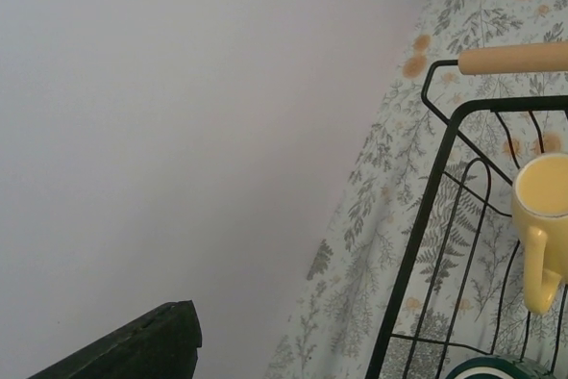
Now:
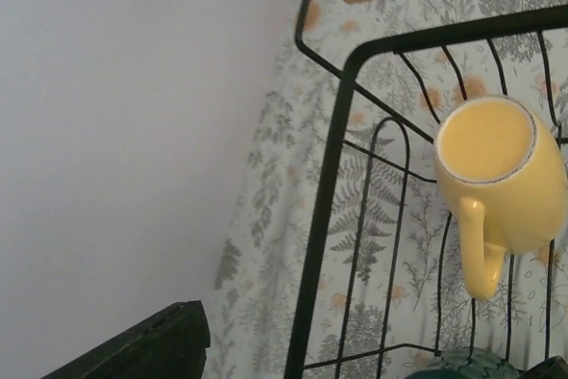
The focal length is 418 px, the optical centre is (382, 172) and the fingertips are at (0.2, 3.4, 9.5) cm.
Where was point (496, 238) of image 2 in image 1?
[554, 266]
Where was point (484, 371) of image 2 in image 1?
[533, 372]
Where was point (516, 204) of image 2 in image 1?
out of view
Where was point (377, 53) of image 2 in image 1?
[478, 109]
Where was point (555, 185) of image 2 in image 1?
out of view
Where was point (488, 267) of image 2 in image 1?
[544, 289]
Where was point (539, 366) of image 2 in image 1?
out of view
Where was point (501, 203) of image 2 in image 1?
[560, 235]
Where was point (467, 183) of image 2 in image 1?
[535, 215]
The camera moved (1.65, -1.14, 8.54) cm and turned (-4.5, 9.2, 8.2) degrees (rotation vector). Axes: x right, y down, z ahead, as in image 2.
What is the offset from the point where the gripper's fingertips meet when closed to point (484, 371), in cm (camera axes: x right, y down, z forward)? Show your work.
Same point in image 1: (533, 372)
Lens distortion: small
With the camera's turn undone = (533, 372) rotated by (4.5, -9.2, -8.2) degrees = (480, 308)
Shift in y = 308 - 371 = -63 px
Pixels from centre = 308 - 172 = 136 px
Depth = (focal length · move down - pixels from centre · move ahead) / shift = (418 · (-1.14) - 136 · 8.54) / (-63) = (-476.52 - 1161.44) / (-63) = -1637.96 / (-63) = 26.0 cm
Right of the camera = (x - centre x) · depth / focal length = (484 - 382) · 26.0 / 418 = 6.3 cm
Down from the camera = (y - centre y) · depth / focal length = (371 - 172) · 26.0 / 418 = 12.4 cm
From the fingertips = (right, down, depth) - fingertips = (6.3, 12.4, 26.0) - (0.2, 3.4, 9.5) = (6.1, 9.0, 16.5) cm
Is that point where the fingertips would close? no
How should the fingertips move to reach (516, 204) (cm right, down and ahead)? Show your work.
Same point in image 1: out of view, so can't triangulate
Depth by eye ≈ 22.7 cm
Right of the camera = (x - centre x) · depth / focal length = (516 - 382) · 22.7 / 418 = 7.3 cm
Down from the camera = (y - centre y) · depth / focal length = (204 - 172) · 22.7 / 418 = 1.7 cm
From the fingertips = (right, down, depth) - fingertips = (7.3, 1.7, 22.7) - (0.2, 3.4, 9.5) = (7.1, -1.7, 13.2) cm
Is that point where the fingertips would close? no
